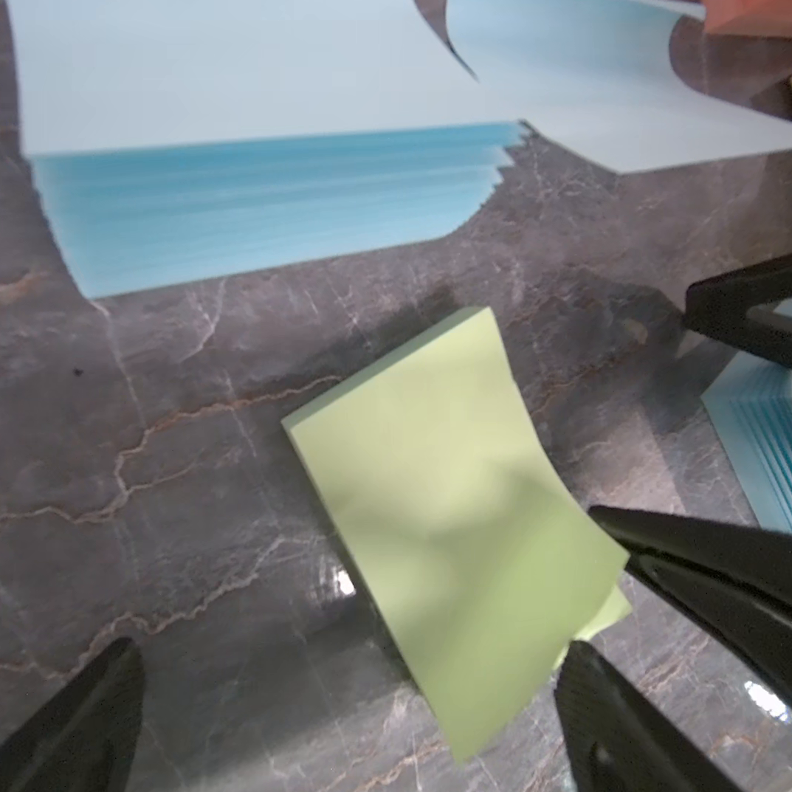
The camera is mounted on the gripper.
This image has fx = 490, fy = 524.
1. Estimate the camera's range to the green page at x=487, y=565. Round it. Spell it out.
Four inches
